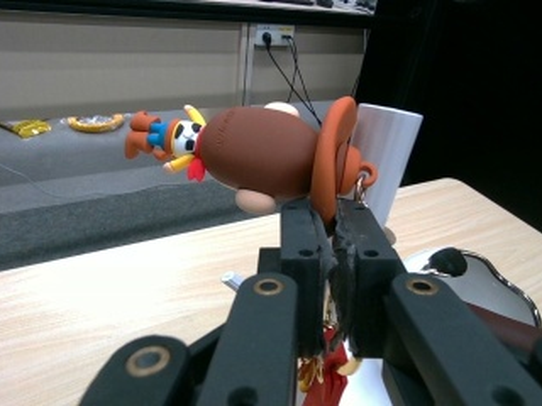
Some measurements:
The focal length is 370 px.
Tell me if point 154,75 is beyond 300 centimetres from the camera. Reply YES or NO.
NO
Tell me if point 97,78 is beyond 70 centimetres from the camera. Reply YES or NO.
YES
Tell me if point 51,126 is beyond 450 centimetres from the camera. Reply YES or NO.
NO
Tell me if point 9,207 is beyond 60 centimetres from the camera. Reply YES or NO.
YES
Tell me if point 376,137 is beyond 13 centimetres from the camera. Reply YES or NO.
NO
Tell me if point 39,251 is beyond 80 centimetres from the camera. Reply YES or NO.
YES
